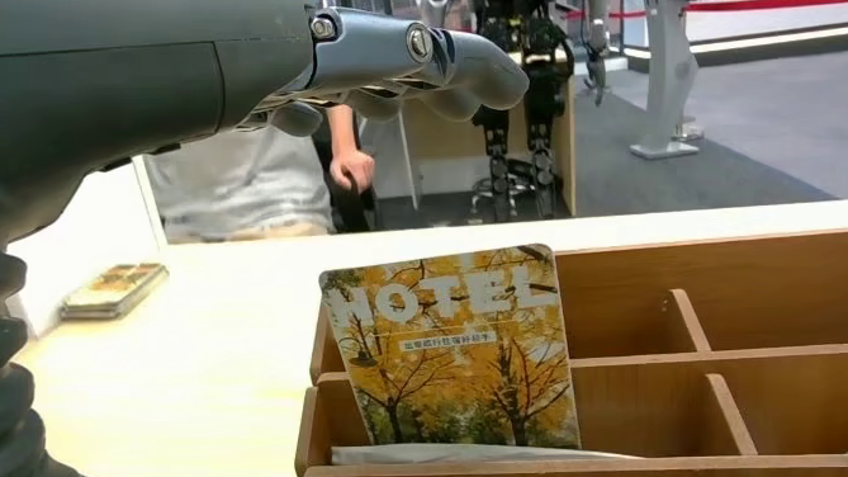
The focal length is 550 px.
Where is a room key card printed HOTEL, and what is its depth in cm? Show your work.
Position in the image: (448, 326)
Edge pixels: (349, 373), (566, 345)
Size in pixels = sqrt((566 - 349)^2 + (373 - 345)^2) = 219 px
Real size: about 4.9 cm
Depth = focal length * real size / size in pixels = 550 * 4.9 / 219 = 12.3 cm
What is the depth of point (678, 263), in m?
0.141
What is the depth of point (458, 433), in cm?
13.0
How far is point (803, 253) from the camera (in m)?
0.136
